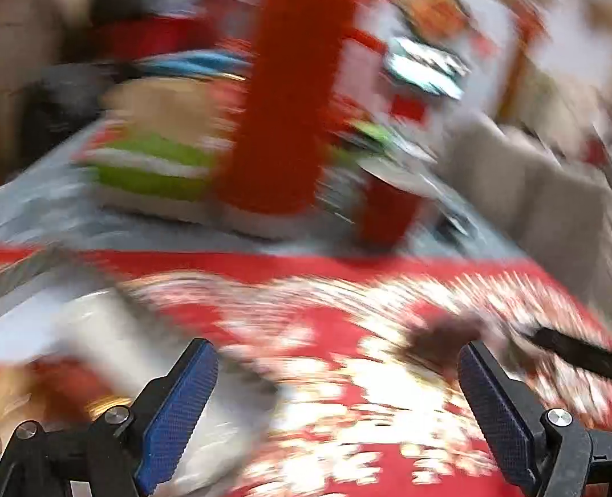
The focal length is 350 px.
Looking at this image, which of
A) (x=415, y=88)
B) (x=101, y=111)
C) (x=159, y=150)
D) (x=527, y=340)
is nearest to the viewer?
(x=527, y=340)

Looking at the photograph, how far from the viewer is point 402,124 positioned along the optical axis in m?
3.092

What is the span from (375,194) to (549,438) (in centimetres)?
34.7

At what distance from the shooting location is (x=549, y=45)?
2.698m

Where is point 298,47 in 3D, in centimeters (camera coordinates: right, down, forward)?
(-1.1, -19.5, 30.2)

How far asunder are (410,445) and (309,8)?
37.0 cm

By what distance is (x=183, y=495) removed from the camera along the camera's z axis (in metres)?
0.140

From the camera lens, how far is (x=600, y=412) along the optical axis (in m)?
0.220

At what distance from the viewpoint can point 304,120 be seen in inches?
13.52

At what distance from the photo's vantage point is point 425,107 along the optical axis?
9.898 feet

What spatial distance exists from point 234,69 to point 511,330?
3.923ft

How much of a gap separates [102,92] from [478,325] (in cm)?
109.4

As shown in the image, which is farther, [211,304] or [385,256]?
[385,256]

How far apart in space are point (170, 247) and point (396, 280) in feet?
0.778

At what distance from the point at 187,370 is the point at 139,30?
1.380m

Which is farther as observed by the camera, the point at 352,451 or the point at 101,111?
the point at 101,111

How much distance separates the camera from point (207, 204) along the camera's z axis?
0.389m

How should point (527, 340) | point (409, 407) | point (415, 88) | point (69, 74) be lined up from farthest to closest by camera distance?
point (415, 88)
point (69, 74)
point (527, 340)
point (409, 407)

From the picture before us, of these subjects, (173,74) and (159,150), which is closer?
(159,150)

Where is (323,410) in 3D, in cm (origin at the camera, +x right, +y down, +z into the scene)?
(1.0, 10.4, 21.0)

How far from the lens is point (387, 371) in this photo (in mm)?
248

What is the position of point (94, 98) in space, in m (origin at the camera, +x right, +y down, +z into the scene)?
(-0.598, -0.416, 0.791)

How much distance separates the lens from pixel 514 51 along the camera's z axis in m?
2.746
